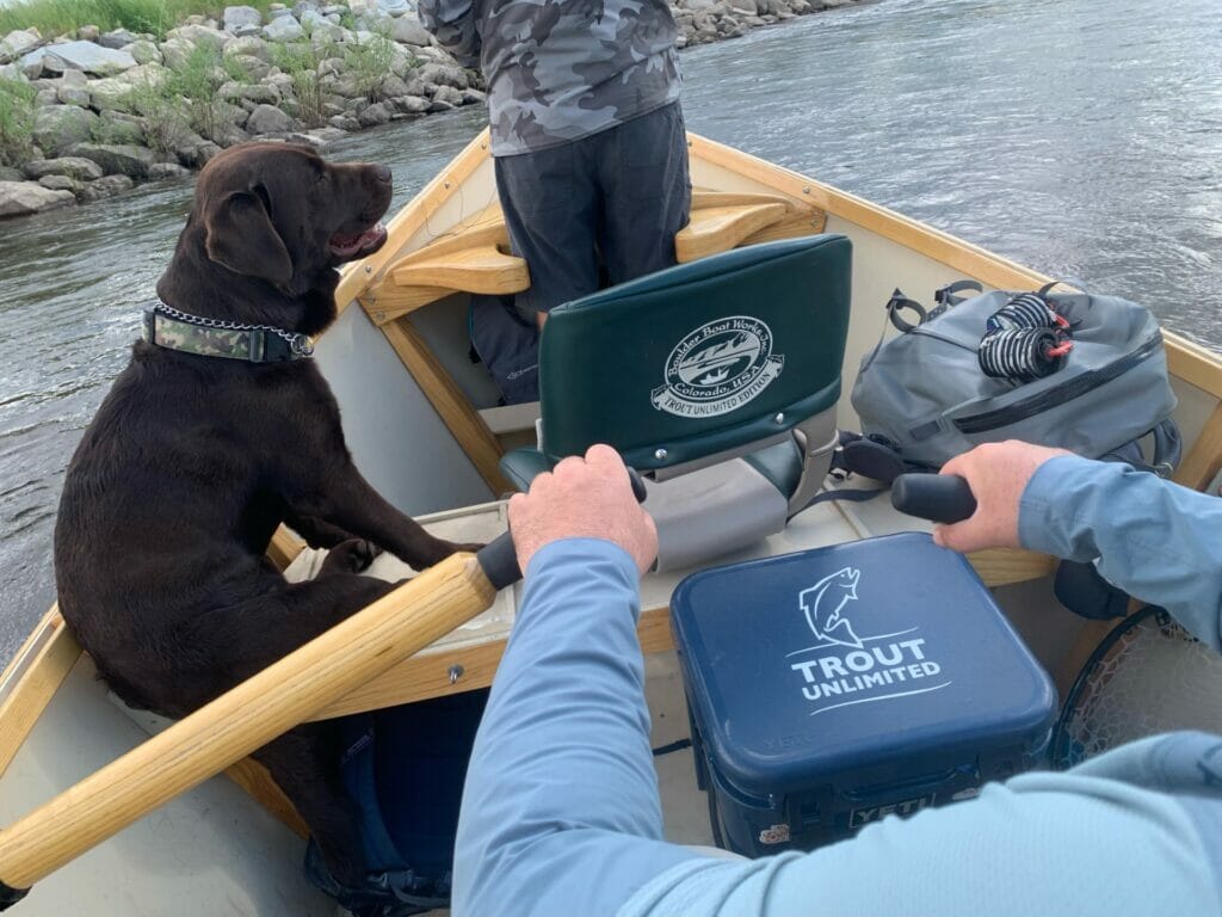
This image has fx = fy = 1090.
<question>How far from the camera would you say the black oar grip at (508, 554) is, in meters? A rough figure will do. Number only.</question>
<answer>1.0</answer>
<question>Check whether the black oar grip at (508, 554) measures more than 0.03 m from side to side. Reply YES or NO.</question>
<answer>YES</answer>
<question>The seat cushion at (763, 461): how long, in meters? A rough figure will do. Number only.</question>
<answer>0.4</answer>
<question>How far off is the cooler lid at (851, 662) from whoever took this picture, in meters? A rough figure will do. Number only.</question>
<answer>1.1</answer>
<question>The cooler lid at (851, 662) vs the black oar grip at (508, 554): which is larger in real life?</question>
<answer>cooler lid</answer>
